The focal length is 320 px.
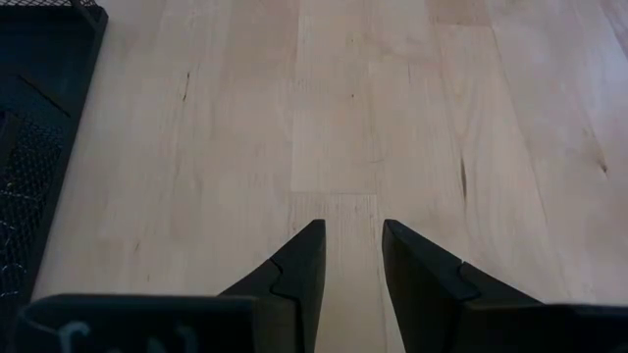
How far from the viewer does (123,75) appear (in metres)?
0.194

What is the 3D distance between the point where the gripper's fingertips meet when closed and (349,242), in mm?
54

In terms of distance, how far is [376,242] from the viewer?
0.532ft

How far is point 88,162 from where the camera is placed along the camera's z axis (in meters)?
0.170

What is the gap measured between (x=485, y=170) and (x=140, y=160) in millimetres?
194

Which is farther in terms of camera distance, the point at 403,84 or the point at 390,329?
the point at 403,84

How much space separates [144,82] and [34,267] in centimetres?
11.3

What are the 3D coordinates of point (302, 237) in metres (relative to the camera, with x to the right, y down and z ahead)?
(-0.004, 0.016, 0.089)

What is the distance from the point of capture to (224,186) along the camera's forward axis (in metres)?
0.169

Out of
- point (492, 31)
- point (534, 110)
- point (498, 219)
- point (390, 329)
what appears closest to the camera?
point (390, 329)

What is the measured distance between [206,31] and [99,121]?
0.089m

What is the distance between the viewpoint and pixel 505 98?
0.205 meters

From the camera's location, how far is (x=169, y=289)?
14.7 centimetres

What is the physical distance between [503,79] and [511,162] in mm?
63

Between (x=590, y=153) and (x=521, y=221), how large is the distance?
0.231ft

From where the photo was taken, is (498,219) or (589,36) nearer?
(498,219)

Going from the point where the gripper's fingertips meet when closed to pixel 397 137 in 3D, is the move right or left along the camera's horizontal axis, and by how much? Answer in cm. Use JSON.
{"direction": "right", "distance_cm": 3.8}

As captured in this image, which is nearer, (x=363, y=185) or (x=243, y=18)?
(x=363, y=185)

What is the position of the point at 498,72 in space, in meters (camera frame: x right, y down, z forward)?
(0.124, -0.073, 0.214)

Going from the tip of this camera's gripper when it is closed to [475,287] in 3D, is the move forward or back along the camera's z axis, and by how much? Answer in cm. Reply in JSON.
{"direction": "back", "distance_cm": 4.8}

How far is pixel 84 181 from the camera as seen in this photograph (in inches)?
6.51

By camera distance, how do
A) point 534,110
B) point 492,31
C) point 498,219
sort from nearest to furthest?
point 498,219 → point 534,110 → point 492,31

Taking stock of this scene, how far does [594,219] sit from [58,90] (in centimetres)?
31.2

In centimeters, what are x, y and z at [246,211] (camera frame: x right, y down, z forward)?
(-3.6, 1.6, 16.5)

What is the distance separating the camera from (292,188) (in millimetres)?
172

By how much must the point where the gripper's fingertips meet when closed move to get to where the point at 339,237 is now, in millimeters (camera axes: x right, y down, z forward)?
(1, 10, 53)

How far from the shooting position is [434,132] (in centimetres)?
19.1
